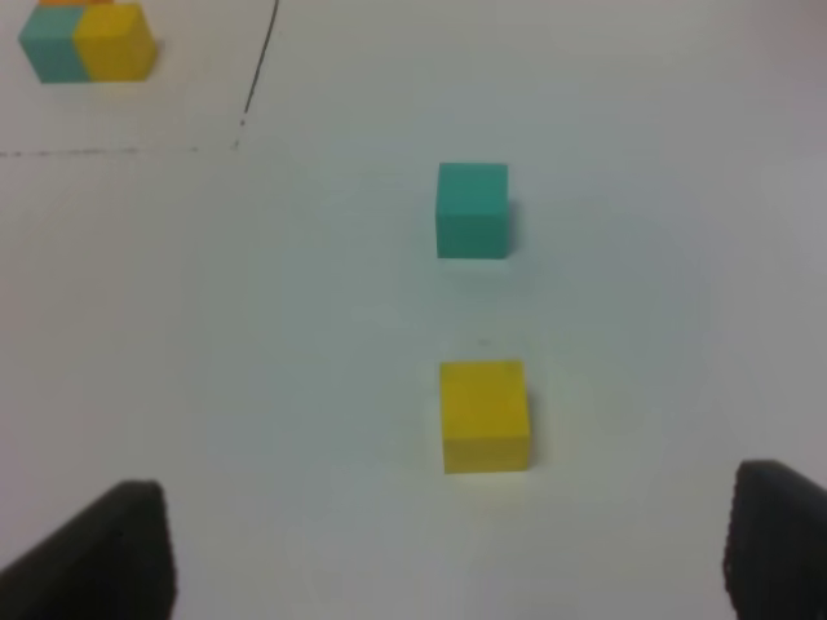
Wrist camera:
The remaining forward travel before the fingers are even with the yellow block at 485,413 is 0.212 m.
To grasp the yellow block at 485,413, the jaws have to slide right.
